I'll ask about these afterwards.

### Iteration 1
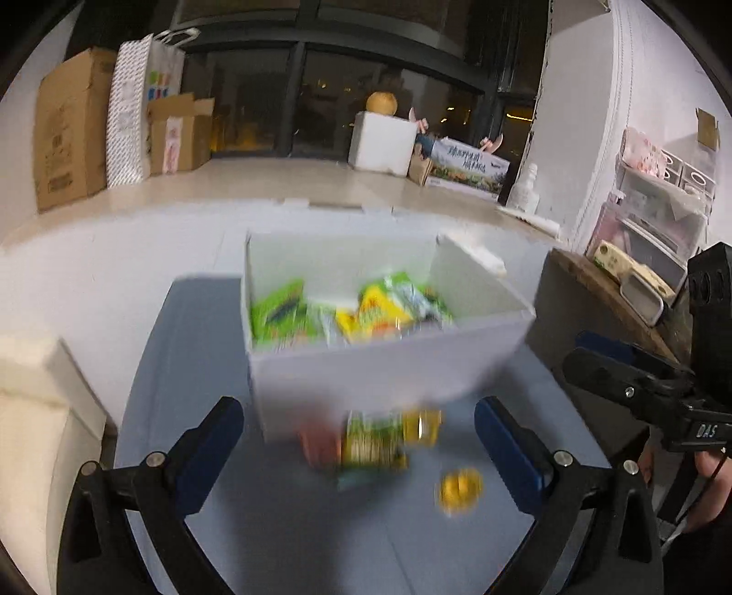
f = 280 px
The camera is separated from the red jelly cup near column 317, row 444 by 0.219 m.
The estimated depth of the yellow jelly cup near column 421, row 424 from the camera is 0.253 m.

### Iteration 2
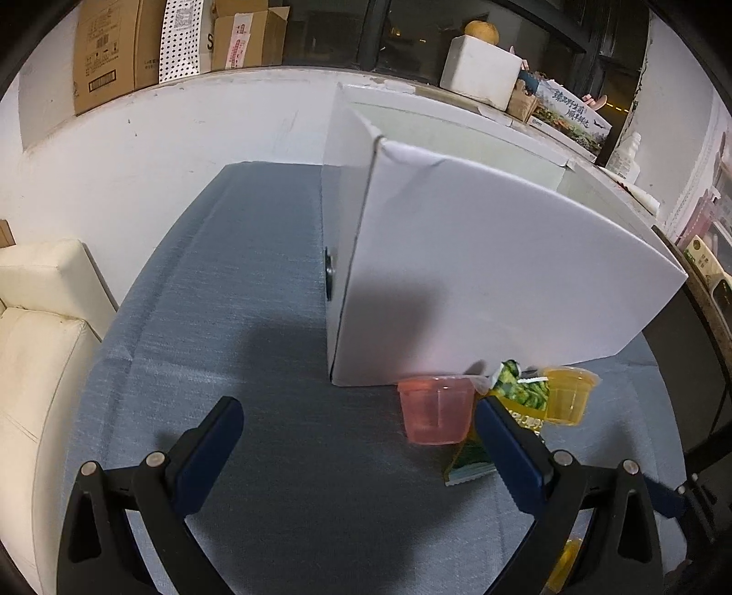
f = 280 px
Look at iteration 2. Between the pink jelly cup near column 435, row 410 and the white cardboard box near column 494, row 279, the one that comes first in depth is the white cardboard box.
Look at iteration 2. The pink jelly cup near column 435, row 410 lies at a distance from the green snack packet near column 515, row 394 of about 0.040 m.
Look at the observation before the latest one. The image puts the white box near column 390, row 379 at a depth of 0.231 m.
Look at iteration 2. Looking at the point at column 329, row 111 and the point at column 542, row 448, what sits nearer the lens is the point at column 542, row 448.
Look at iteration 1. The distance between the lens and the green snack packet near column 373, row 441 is 0.224 m.
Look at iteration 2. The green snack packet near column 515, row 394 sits 0.116 m from the camera.
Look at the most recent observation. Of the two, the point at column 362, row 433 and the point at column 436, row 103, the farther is the point at column 436, row 103.
